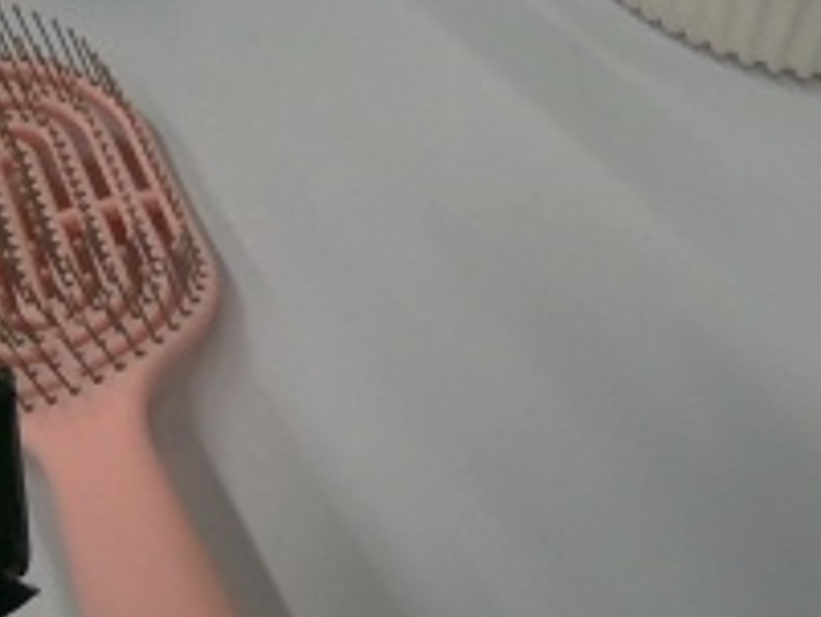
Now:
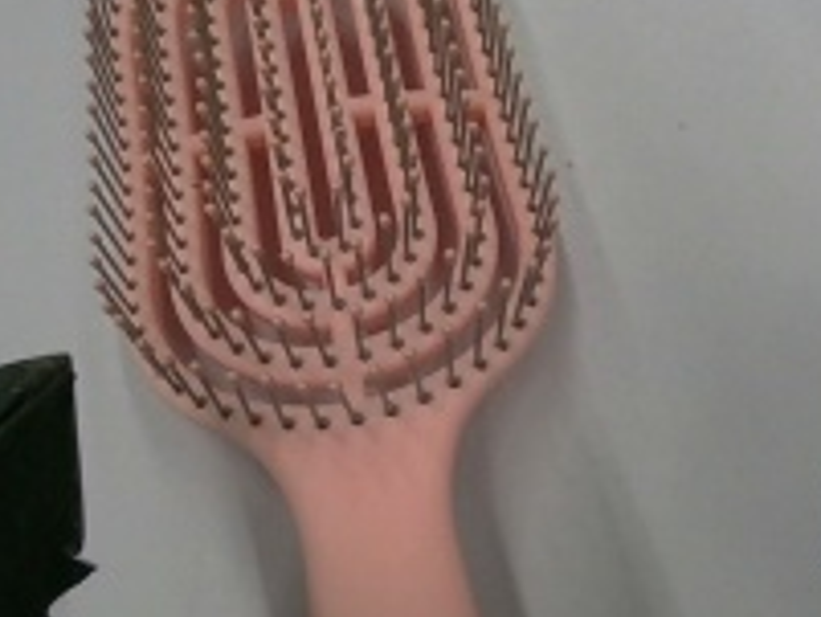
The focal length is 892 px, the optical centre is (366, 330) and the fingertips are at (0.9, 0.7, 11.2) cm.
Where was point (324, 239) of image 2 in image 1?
[47, 299]
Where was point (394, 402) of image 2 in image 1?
[99, 375]
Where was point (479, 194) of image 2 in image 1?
[154, 246]
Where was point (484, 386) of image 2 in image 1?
[165, 351]
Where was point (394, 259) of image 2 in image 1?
[96, 299]
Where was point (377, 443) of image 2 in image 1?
[90, 403]
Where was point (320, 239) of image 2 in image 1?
[44, 299]
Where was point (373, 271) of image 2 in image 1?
[81, 310]
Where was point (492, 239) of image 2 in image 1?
[166, 269]
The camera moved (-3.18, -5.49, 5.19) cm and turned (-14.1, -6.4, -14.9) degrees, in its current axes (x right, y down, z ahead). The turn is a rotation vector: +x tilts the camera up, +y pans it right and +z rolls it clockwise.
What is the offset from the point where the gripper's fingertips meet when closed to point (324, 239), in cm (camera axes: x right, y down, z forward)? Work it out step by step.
Same point in image 1: (47, 299)
Lens distortion: small
Corrected for the turn = (47, 299) rotated by (14.1, 6.4, 14.9) degrees = (190, 8)
Disparity in y = 8 − 239 = -231 px
Pixels from centre = 8 − 330 = -322 px
Depth = (focal length × move down − pixels from centre × move ahead) / disparity = (892 × (-5.49) − (-322) × 5.19) / (-231) = (-4897.08 − (-1671.18)) / (-231) = -3225.9 / (-231) = 14.0 cm
Right of the camera = (x − centre x) × depth / focal length = (324 − 366) × 14.0 / 892 = -0.7 cm
Down from the camera = (y − centre y) × depth / focal length = (239 − 330) × 14.0 / 892 = -1.4 cm
Offset = (right, down, depth) − fingertips = (-0.7, -1.4, 14.0) − (0.9, 0.7, 11.2) = (-1.6, -2.1, 2.8) cm
Between the fingers? no
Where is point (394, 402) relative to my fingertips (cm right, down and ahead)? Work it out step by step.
Same point in image 1: (99, 375)
Lens distortion: small
Corrected for the turn = (99, 375) rotated by (14.1, 6.4, 14.9) degrees = (224, 99)
Disparity in y = 99 − 402 = -303 px
Pixels from centre = 99 − 330 = -231 px
Depth = (focal length × move down − pixels from centre × move ahead) / disparity = (892 × (-5.49) − (-231) × 5.19) / (-303) = (-4897.08 − (-1198.89)) / (-303) = -3698.19 / (-303) = 12.2 cm
Right of the camera = (x − centre x) × depth / focal length = (394 − 366) × 12.2 / 892 = 0.4 cm
Down from the camera = (y − centre y) × depth / focal length = (402 − 330) × 12.2 / 892 = 1.0 cm
Offset = (right, down, depth) − fingertips = (0.4, 1.0, 12.2) − (0.9, 0.7, 11.2) = (-0.5, 0.3, 1.0) cm
Between the fingers? maybe
